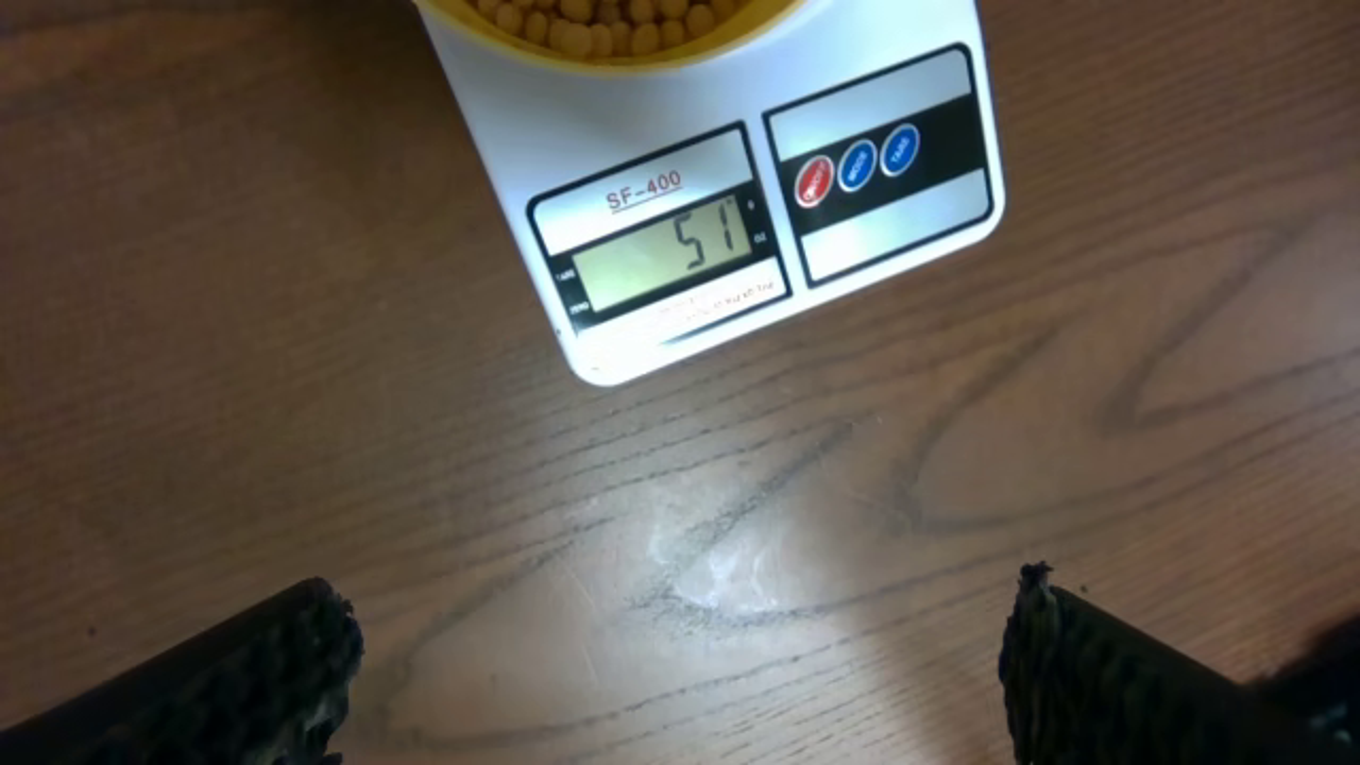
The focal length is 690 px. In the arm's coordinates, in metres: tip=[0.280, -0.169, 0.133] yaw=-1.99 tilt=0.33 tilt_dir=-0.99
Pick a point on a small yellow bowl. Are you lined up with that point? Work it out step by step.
Small yellow bowl: pixel (540, 56)
Spot straight below the gripper: (604, 409)
Gap right in the image ≈ -0.018 m
Gap up in the image ≈ 0.094 m
Image right, in the arm's axes = (cos(yaw), sin(yaw)) = (cos(-1.99), sin(-1.99)) = (-0.407, -0.913)
Image up, in the arm's axes = (-sin(yaw), cos(yaw)) = (0.913, -0.407)
Move = gap right × image right + gap up × image up = -0.018 × (-0.407, -0.913) + 0.094 × (0.913, -0.407) = (0.093, -0.022) m
Target = tip + move = (0.280, -0.169) + (0.093, -0.022) = (0.373, -0.191) m
Length of the move = √(0.093² + (-0.022)²) = 0.096 m
Lined up (within 0.02 m)? 0.096 ≥ 0.02, so no
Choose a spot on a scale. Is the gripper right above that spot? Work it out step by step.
Scale: pixel (725, 188)
Spot straight below the gripper: (604, 409)
Gap right in the image ≈ 0.035 m
Gap up in the image ≈ 0.071 m
Image right, in the arm's axes = (cos(yaw), sin(yaw)) = (cos(-1.99), sin(-1.99)) = (-0.407, -0.913)
Image up, in the arm's axes = (-sin(yaw), cos(yaw)) = (0.913, -0.407)
Move = gap right × image right + gap up × image up = 0.035 × (-0.407, -0.913) + 0.071 × (0.913, -0.407) = (0.051, -0.061) m
Target = tip + move = (0.280, -0.169) + (0.051, -0.061) = (0.331, -0.230) m
Length of the move = √(0.051² + (-0.061)²) = 0.080 m
Lined up (within 0.02 m)? 0.080 ≥ 0.02, so no
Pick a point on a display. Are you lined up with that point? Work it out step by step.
Display: pixel (683, 245)
Spot straight below the gripper: (604, 409)
Gap right in the image ≈ 0.023 m
Gap up in the image ≈ 0.055 m
Image right, in the arm's axes = (cos(yaw), sin(yaw)) = (cos(-1.99), sin(-1.99)) = (-0.407, -0.913)
Image up, in the arm's axes = (-sin(yaw), cos(yaw)) = (0.913, -0.407)
Move = gap right × image right + gap up × image up = 0.023 × (-0.407, -0.913) + 0.055 × (0.913, -0.407) = (0.041, -0.043) m
Target = tip + move = (0.280, -0.169) + (0.041, -0.043) = (0.321, -0.212) m
Length of the move = √(0.041² + (-0.043)²) = 0.059 m
Lined up (within 0.02 m)? 0.059 ≥ 0.02, so no
